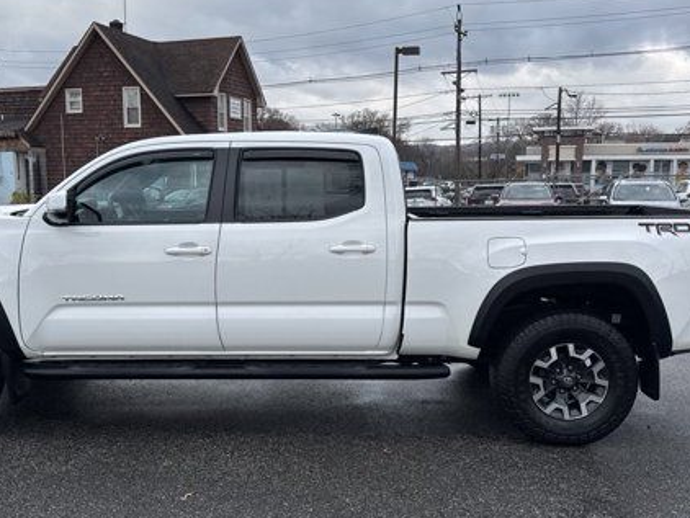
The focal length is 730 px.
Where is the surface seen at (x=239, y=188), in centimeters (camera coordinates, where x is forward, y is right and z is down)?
(462, -67, -45)

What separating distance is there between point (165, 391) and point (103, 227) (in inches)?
74.7

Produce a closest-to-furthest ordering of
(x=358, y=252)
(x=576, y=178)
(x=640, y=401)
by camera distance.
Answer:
1. (x=358, y=252)
2. (x=640, y=401)
3. (x=576, y=178)

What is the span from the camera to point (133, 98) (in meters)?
30.8

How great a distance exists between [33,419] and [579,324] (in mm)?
3806

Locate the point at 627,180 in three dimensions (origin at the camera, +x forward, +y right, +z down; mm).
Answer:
(22062, 8284, -2308)

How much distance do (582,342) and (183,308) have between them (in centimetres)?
252

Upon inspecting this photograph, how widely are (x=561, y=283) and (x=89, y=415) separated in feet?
11.2

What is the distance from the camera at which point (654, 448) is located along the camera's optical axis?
4808 mm

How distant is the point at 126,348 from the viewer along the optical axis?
455 centimetres

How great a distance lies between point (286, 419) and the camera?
5240 mm

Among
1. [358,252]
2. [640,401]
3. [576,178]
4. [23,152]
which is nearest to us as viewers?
[358,252]

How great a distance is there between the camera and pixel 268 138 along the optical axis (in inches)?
189

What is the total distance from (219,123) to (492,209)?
1129 inches

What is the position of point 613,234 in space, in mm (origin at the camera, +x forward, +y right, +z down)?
(4605, 1652, -150)

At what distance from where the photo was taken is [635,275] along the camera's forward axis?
4542mm

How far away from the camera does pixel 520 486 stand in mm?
4157

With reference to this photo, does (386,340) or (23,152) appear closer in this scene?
(386,340)

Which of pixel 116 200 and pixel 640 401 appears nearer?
pixel 116 200

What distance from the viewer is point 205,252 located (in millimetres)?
4462

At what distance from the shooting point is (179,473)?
4.23 metres

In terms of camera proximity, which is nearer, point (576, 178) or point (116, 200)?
point (116, 200)

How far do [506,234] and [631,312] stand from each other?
40.6 inches
